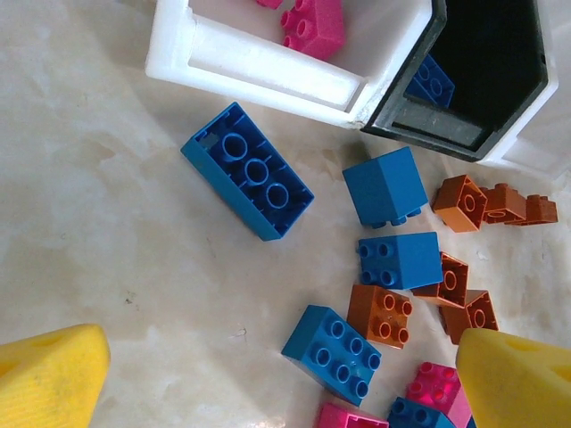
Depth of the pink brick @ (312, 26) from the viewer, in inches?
Seen from the camera, the pink brick @ (312, 26) lies at a depth of 7.7in.
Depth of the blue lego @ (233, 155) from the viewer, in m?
The distance from the camera to the blue lego @ (233, 155) is 0.175m.
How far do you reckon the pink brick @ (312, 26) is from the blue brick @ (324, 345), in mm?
The distance of the pink brick @ (312, 26) from the blue brick @ (324, 345) is about 174mm.
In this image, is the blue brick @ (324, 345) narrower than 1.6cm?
No.
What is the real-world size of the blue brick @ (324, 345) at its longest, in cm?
Along its longest axis, the blue brick @ (324, 345) measures 5.1cm.
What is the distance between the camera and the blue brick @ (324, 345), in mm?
The camera sees the blue brick @ (324, 345) at a depth of 182mm.
